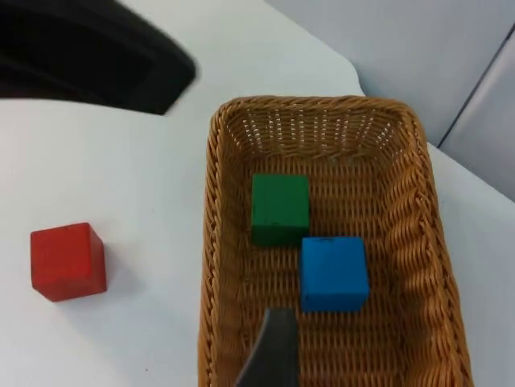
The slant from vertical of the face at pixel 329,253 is 88 degrees.
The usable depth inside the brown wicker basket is 5.6 cm.
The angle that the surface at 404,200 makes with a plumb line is 17 degrees.
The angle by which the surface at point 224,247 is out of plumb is 17 degrees.
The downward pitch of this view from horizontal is 62 degrees.
